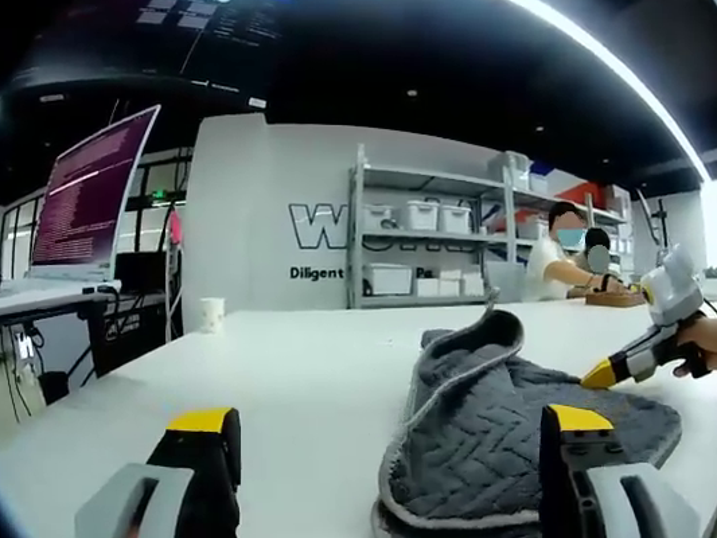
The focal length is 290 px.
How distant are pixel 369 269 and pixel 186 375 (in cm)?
227.1

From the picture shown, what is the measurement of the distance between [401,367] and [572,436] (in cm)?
35.0

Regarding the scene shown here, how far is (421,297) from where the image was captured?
250.1 cm

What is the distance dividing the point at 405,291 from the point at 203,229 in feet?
6.636

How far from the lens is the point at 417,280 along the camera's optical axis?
263.7cm

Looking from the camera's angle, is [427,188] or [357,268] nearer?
[357,268]

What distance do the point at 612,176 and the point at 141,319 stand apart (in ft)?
22.377

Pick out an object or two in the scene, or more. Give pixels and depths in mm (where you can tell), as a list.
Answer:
- white table (287, 366): 404 mm
- seated person (561, 241)
- grey towel (517, 448)
- lit screen (93, 193)
- paper cup (210, 312): 619 mm

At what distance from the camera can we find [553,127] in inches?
100.50

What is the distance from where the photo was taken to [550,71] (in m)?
1.710

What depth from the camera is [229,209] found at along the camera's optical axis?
2.542 metres

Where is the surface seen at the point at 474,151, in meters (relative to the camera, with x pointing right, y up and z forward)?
(1.442, 1.536, 3.221)

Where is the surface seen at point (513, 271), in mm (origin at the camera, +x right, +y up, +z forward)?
(1066, -3, 1768)

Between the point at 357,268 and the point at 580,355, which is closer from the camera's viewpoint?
the point at 580,355

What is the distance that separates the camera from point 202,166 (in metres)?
2.433

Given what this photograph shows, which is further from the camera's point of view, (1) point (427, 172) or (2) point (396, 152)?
(2) point (396, 152)

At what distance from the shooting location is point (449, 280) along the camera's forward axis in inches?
105.40

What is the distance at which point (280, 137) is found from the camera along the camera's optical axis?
2747mm
